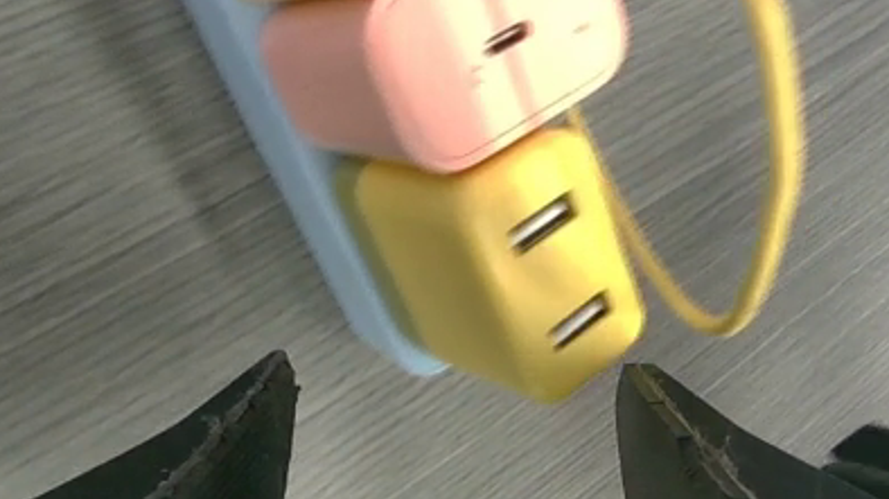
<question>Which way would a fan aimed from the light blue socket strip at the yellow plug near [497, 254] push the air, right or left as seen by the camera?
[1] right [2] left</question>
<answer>1</answer>
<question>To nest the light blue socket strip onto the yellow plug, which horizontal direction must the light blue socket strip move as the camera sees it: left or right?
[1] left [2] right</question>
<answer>2</answer>
